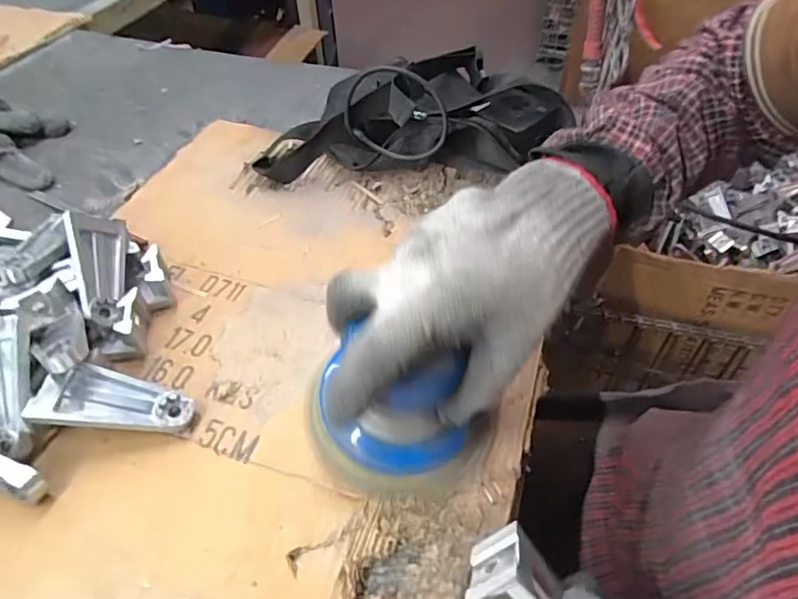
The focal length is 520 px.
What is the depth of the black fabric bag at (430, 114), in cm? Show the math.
Edge pixels: (278, 136), (573, 120)
True span: about 30.7 cm
Span in pixels = sqrt((573 - 278)^2 + (136 - 120)^2) = 295 px
Distance = focal length * true span / span in pixels = 520 * 30.7 / 295 = 54.1 cm
